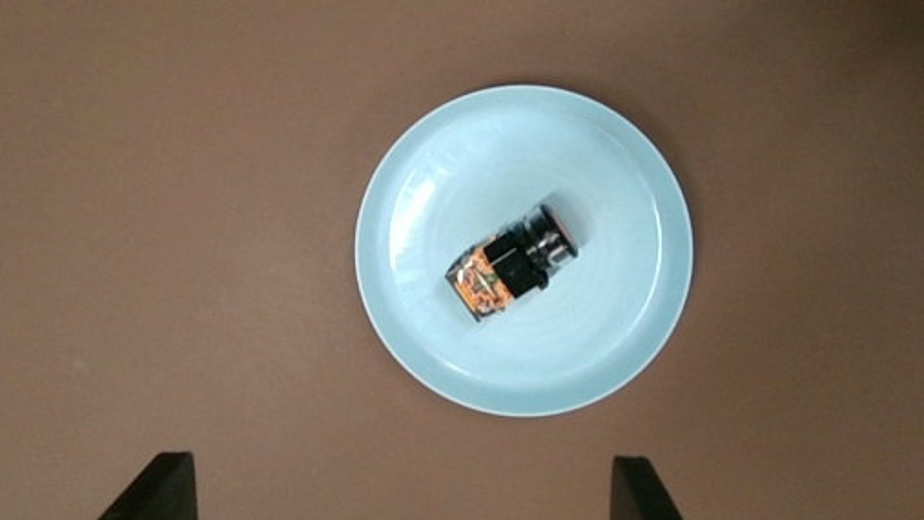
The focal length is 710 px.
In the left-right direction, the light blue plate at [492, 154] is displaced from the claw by 3.4 centimetres right.
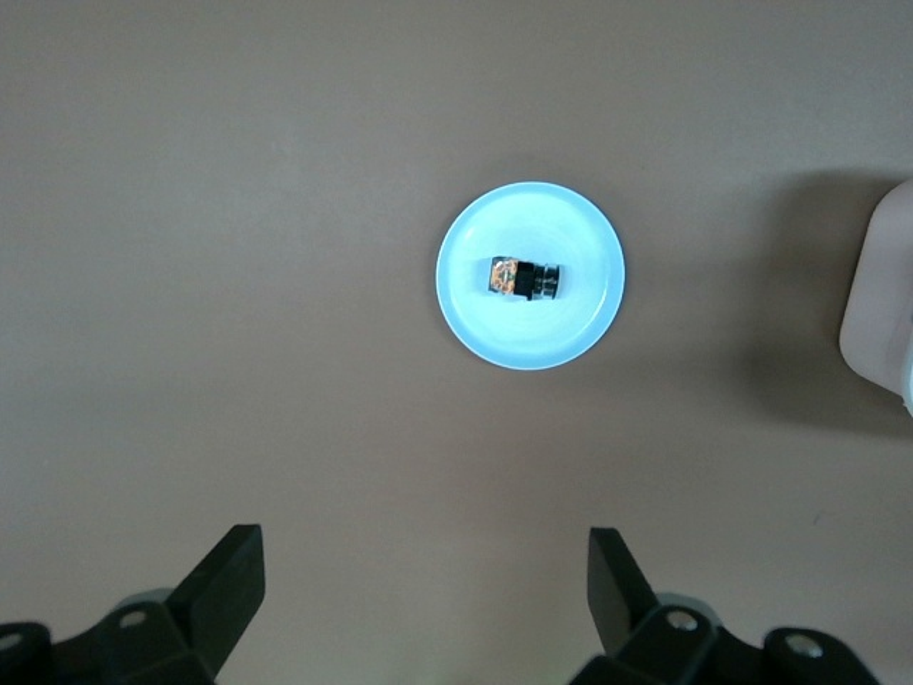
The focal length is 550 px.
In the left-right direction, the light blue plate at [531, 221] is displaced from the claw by 7.9 centimetres right.
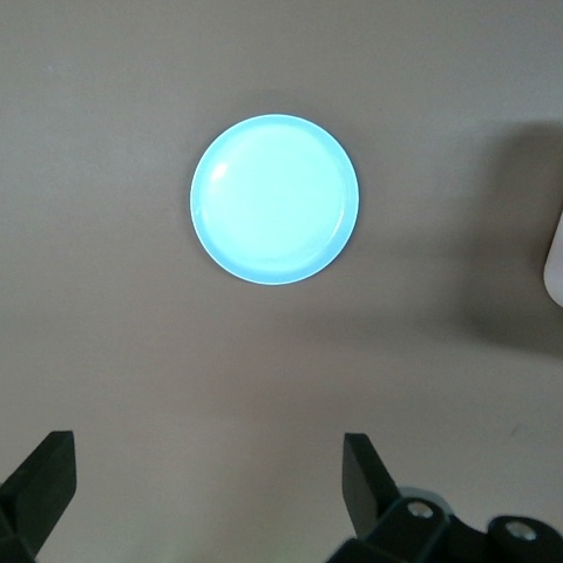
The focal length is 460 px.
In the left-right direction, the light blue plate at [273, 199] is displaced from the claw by 5.1 centimetres right.
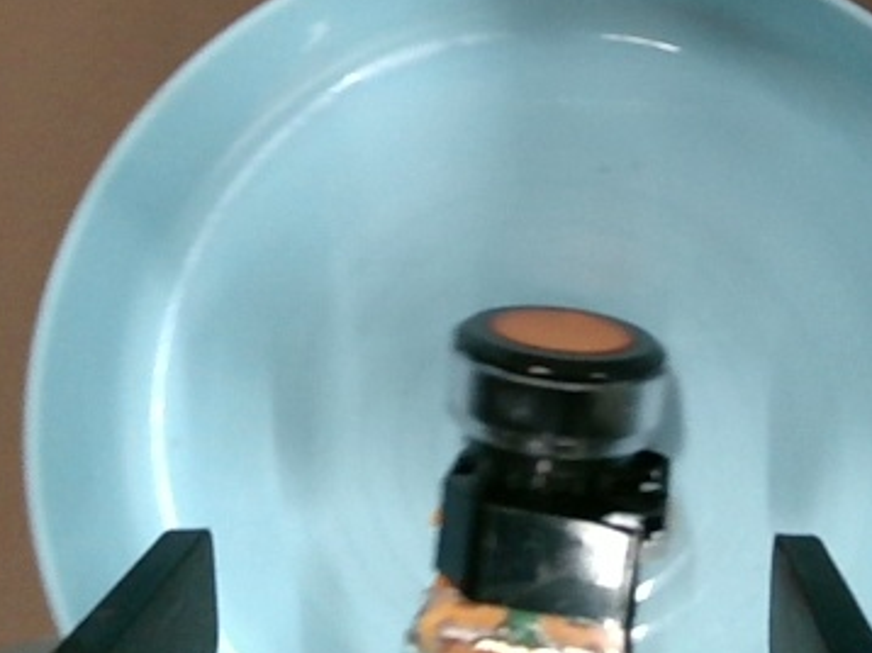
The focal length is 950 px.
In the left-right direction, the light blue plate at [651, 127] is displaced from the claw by 2.7 centimetres right.
